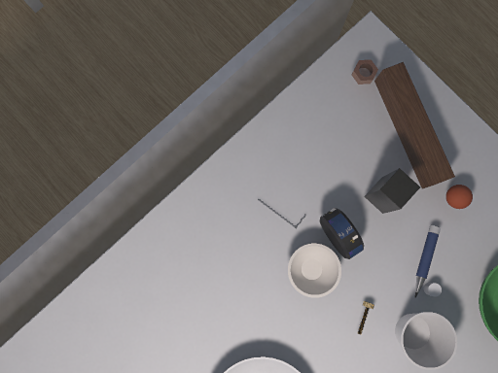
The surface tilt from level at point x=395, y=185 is 0 degrees.
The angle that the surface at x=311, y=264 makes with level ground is 1 degree.
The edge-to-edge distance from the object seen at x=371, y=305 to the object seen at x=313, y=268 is 2.5 in.
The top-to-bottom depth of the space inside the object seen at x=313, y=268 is 1.5 in.
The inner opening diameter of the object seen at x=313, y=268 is 3.2 in.
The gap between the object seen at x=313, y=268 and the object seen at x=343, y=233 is 0.4 in.
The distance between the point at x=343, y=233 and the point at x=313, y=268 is 4.2 in.
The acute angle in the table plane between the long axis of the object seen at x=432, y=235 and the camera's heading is 22 degrees.
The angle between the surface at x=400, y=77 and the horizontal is 0 degrees.
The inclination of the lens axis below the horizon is 83 degrees.
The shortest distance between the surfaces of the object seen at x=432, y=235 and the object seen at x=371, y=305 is 2.8 in.
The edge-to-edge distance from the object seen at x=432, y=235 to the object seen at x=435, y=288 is 0.2 in.
